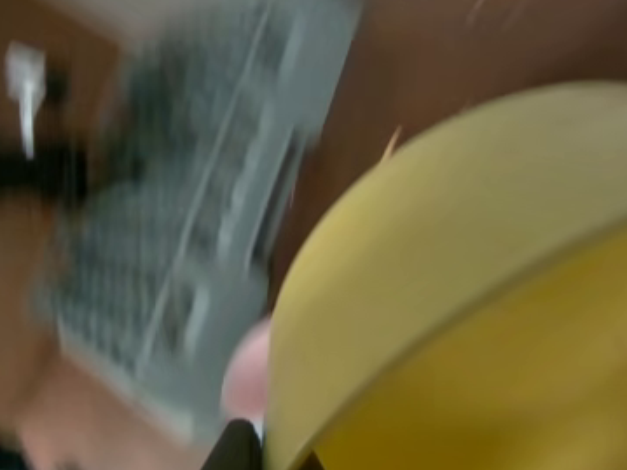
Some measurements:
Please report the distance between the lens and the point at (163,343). ~50.4 cm
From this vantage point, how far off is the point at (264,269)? ~57.5 cm
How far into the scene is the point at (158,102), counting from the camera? ~83.7 cm
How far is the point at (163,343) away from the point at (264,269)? ~12.8 cm
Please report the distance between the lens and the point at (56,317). ~81.7 cm
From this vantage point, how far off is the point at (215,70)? ~73.2 cm
